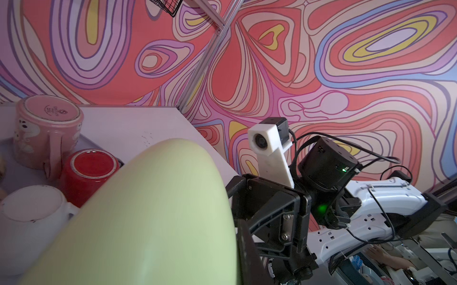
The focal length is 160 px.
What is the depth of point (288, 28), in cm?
64.8
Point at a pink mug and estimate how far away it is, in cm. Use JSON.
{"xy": [50, 117], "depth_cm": 28.9}
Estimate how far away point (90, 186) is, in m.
0.29
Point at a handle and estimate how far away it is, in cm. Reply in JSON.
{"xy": [53, 167], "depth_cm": 29.6}
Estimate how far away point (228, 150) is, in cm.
85.1
